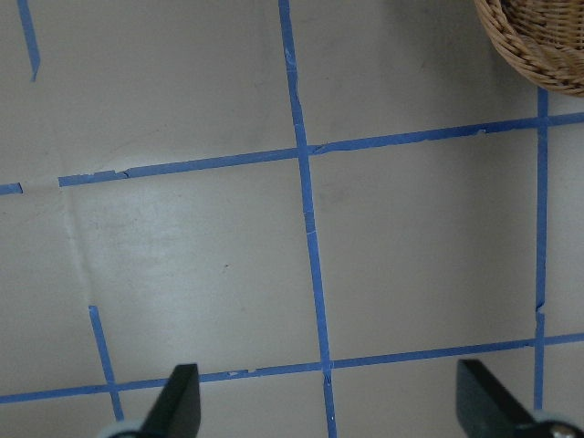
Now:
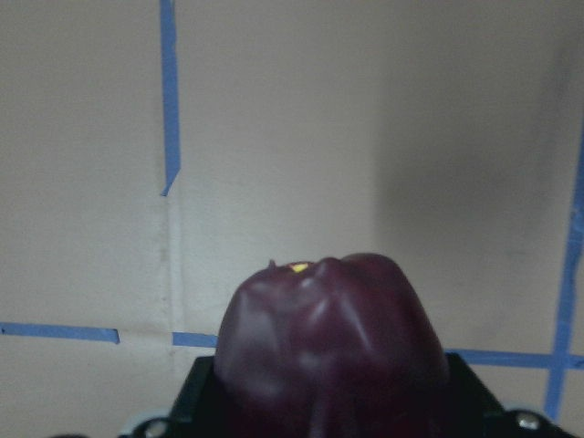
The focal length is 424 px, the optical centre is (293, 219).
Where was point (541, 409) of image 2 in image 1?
[300, 185]
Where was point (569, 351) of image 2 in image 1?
[307, 143]
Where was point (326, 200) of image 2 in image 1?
[139, 67]
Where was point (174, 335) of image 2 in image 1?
[60, 179]
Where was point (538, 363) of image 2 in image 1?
[291, 155]
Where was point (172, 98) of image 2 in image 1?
[27, 13]
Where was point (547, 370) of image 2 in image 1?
[297, 159]
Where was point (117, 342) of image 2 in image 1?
[21, 192]
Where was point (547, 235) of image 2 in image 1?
[276, 70]
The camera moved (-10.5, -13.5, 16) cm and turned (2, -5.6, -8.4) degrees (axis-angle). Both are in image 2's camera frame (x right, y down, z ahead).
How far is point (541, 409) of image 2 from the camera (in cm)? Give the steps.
Match in image 1: (300, 185)
Lens distortion: small
Without the rotation = (300, 185) rotated by (-2, 5.6, 8.4) degrees = (345, 204)
Parallax in y = 204 − 409 = -205 px
Pixels from centre = 204 − 219 = -15 px
Depth = (focal length × move down − pixels from centre × move ahead) ÷ parallax = (424 × (-13.5) − (-15) × 16) ÷ (-205) = (-5724 − (-240)) ÷ (-205) = -5484 ÷ (-205) = 26.8 cm
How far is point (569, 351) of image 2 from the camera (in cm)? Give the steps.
Match in image 1: (307, 143)
Lens distortion: small
Without the rotation = (307, 143) rotated by (-2, 5.6, 8.4) degrees = (358, 163)
Parallax in x = 358 − 569 = -211 px
Pixels from centre = 358 − 293 = 65 px
Depth = (focal length × move right − pixels from centre × move ahead) ÷ parallax = (424 × (-10.5) − 65 × 16) ÷ (-211) = (-4452 − 1040) ÷ (-211) = -5492 ÷ (-211) = 26.0 cm
